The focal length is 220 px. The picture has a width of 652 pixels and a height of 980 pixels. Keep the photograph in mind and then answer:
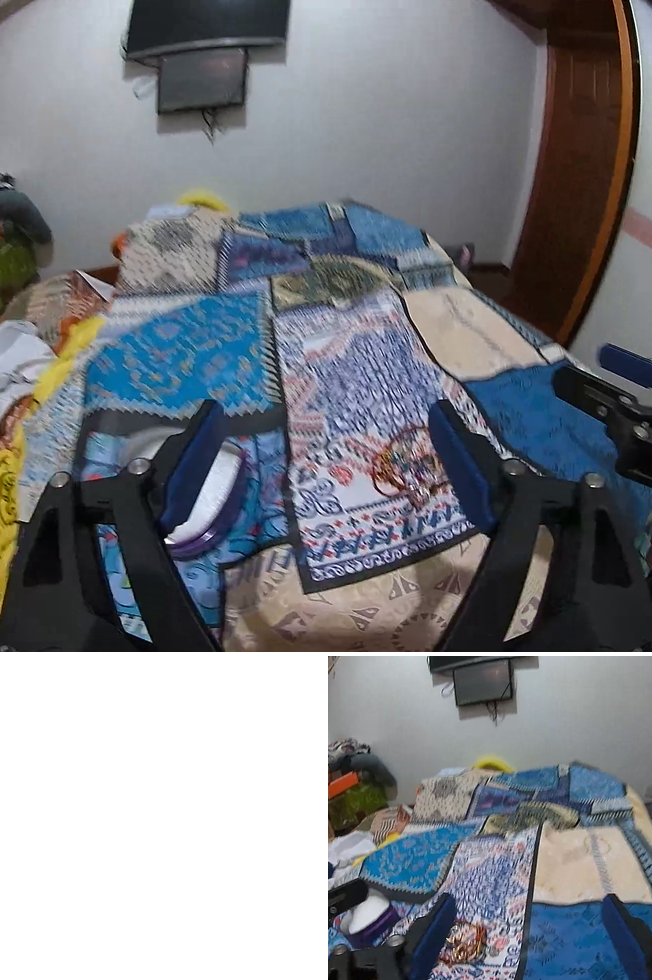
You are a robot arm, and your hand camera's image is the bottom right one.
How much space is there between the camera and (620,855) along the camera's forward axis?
0.304 metres

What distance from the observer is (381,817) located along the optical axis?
118.3 cm

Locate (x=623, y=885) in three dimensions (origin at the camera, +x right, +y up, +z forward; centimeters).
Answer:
(17.9, -9.0, 24.1)

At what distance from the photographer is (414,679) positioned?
1.380 meters

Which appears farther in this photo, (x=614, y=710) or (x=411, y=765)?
(x=411, y=765)

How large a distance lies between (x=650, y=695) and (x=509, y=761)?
3.920 feet

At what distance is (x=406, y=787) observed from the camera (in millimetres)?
1816

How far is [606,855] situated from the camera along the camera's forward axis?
0.315 meters

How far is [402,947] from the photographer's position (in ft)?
0.229

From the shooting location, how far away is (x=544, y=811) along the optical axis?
0.553 m

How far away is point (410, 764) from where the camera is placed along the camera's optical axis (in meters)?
1.709

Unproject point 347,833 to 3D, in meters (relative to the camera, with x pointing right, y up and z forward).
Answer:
(-1.252, -0.090, 1.584)

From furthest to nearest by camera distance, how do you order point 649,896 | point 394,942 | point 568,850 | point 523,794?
point 523,794 > point 568,850 > point 649,896 > point 394,942

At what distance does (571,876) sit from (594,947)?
0.130m

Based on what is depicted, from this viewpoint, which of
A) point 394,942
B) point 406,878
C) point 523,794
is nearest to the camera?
point 394,942

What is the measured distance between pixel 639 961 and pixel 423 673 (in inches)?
73.06

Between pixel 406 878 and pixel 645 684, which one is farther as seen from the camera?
pixel 645 684

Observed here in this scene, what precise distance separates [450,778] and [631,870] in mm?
677

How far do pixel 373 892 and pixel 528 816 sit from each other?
0.398 meters

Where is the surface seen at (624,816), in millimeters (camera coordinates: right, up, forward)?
(364, 11, 507)

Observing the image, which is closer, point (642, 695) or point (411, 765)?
point (642, 695)

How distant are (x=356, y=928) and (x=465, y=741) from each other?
148.4 centimetres

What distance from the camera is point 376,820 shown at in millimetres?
1174
